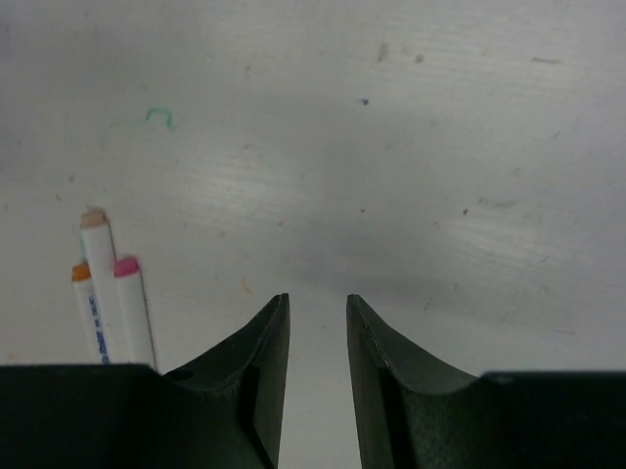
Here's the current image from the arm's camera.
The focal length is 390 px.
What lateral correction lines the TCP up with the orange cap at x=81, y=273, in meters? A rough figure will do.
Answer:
Left by 0.13 meters
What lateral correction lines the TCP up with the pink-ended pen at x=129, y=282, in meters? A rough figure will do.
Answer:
Left by 0.11 meters
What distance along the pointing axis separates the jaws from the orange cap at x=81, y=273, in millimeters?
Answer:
Approximately 43 millimeters
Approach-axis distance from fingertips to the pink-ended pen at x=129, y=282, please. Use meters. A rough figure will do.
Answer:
Approximately 0.04 meters
